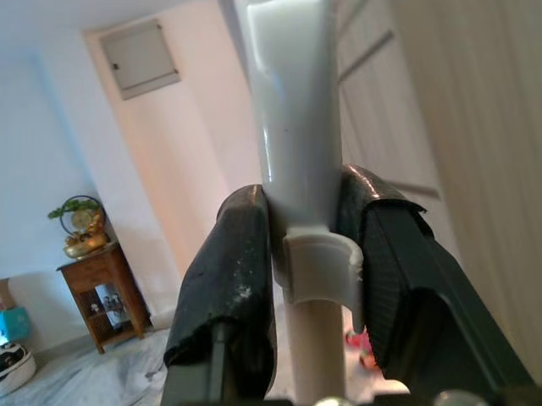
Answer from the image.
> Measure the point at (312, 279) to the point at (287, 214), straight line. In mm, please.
They're about 16 mm apart.
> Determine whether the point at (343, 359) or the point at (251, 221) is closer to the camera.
the point at (251, 221)
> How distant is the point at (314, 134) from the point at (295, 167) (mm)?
It comes to 8 mm.
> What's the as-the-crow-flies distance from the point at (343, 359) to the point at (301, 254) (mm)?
~49 mm
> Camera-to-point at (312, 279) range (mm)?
Around 80 mm.
